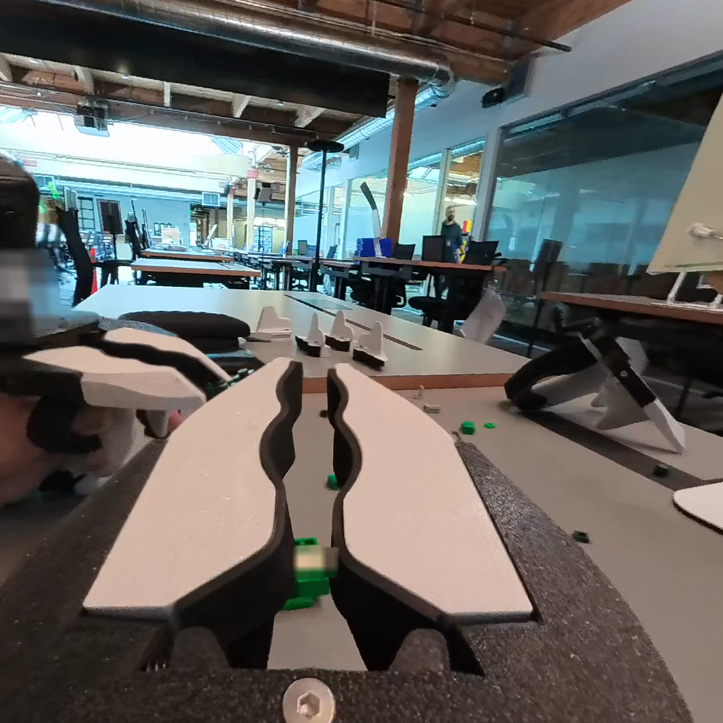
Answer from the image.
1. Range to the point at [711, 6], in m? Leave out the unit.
3.842
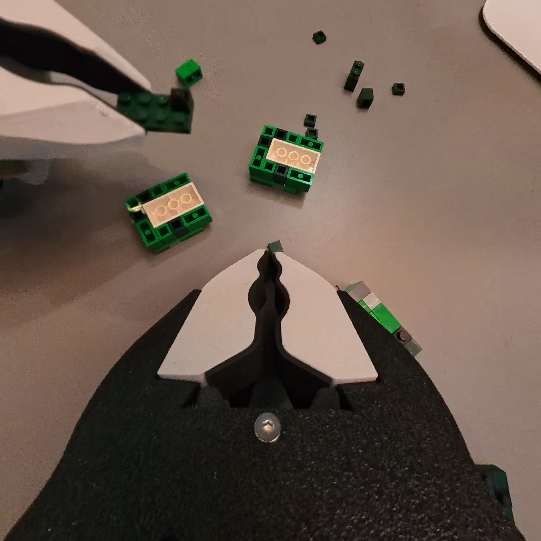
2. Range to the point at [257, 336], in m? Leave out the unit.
0.075
